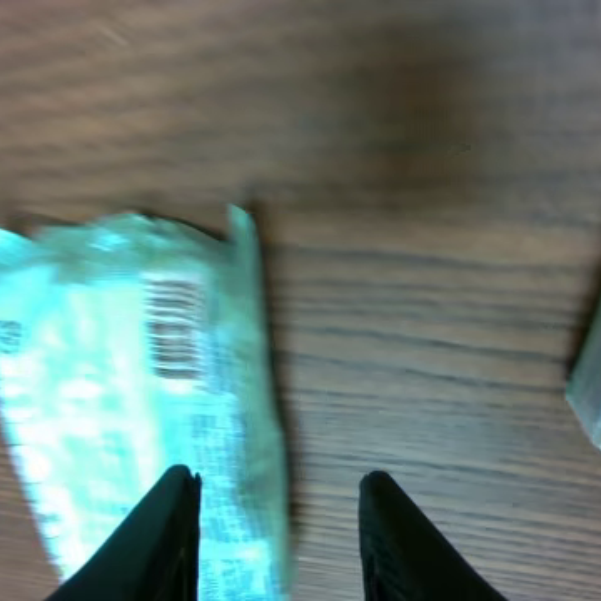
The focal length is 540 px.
The longest measurement of the barcode at [174, 294] is around 1in.
The camera is separated from the green packet at [116, 303] by 5in.
